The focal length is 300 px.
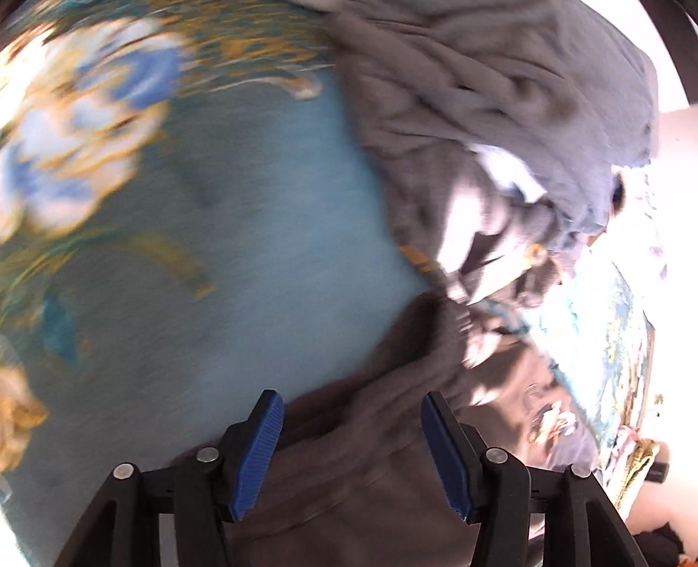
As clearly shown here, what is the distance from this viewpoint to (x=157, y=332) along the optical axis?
15.4 centimetres

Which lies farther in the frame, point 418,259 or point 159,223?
point 418,259

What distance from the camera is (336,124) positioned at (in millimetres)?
221

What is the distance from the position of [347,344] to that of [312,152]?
5.65 inches

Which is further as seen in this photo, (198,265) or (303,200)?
(303,200)

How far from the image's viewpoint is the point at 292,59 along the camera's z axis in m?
0.208

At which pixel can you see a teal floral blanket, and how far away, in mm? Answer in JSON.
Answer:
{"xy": [255, 226], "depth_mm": 189}

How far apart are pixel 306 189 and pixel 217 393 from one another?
0.150 metres

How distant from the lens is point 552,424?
0.972 ft

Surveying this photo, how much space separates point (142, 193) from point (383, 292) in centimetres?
18.6

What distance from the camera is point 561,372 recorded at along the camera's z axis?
1.134ft

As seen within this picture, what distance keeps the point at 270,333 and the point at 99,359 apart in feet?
0.384

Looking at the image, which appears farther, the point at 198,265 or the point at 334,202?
the point at 334,202

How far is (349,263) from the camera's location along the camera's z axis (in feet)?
0.706

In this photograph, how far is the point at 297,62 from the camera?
210 millimetres

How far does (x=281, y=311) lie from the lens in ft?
0.625

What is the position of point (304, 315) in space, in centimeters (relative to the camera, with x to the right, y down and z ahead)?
(-3.0, 2.1, 19.7)

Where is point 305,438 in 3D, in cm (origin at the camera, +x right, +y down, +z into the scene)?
(-3.0, 10.3, 18.2)
